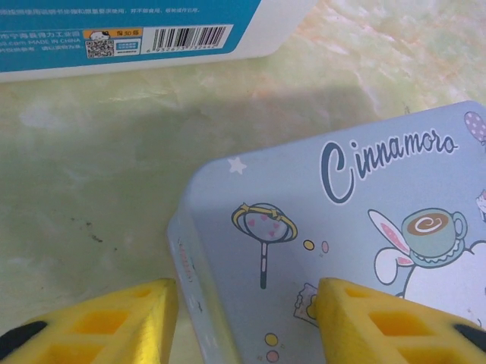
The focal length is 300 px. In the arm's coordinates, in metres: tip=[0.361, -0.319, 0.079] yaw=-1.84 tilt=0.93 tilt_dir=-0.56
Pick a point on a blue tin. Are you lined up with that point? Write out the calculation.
Blue tin: at (342, 227)
Where the gripper would land, going straight down: (246, 274)
Gap right in the picture ≈ 0.032 m
Gap up in the picture ≈ 0.016 m
Picture right, in the arm's axes = (cos(yaw), sin(yaw)) = (cos(-1.84), sin(-1.84)) = (-0.266, -0.964)
Picture up, in the arm's axes = (-sin(yaw), cos(yaw)) = (0.964, -0.266)
Move = gap right × picture right + gap up × picture up = 0.032 × (-0.266, -0.964) + 0.016 × (0.964, -0.266) = (0.007, -0.035) m
New position = tip + move = (0.361, -0.319) + (0.007, -0.035) = (0.368, -0.354) m
Distance to move = √(0.007² + (-0.035)²) = 0.036 m
Lined up (within 0.02 m)? 0.036 ≥ 0.02, so no
